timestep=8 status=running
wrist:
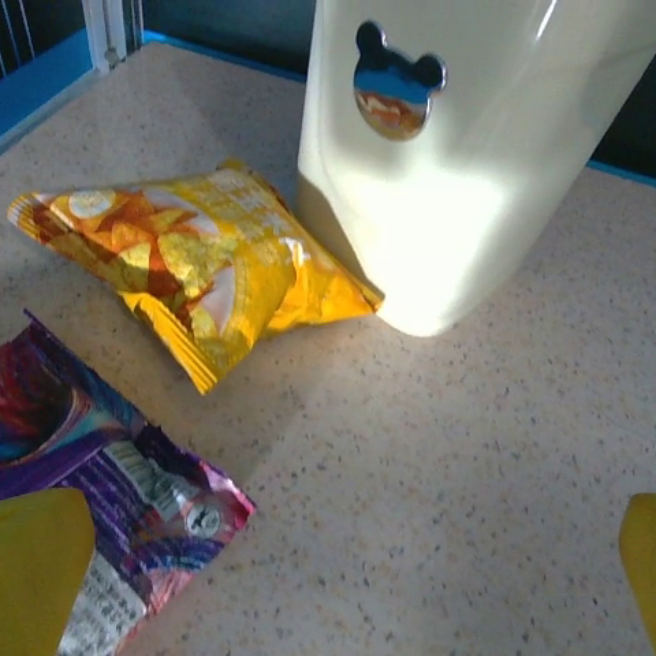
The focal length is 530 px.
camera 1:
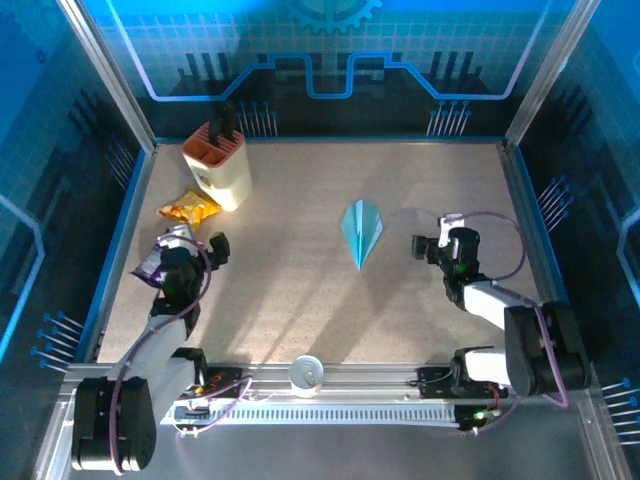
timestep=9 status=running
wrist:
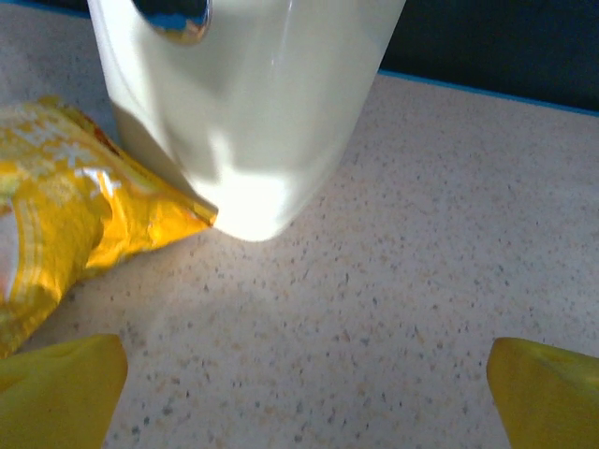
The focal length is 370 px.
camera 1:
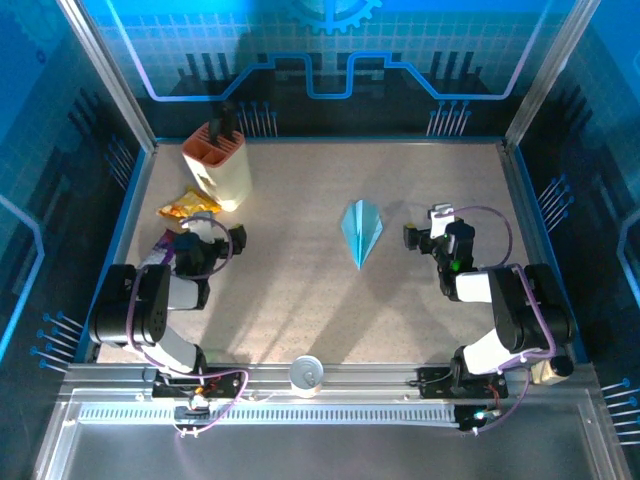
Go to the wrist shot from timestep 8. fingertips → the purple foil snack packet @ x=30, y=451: 13.9 cm.
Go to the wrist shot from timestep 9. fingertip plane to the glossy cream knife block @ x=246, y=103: 9.0 cm.
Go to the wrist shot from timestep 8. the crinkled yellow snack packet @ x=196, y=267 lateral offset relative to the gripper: Left 6.8 cm.
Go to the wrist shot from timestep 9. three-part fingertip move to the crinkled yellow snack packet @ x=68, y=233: Left 9.2 cm, up 0.6 cm, forward 5.4 cm.
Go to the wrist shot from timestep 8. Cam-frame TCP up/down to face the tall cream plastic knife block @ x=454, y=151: Up.
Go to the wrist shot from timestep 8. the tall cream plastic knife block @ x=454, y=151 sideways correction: Right 4.1 cm.
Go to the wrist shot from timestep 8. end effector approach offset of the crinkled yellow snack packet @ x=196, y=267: 14.4 cm.
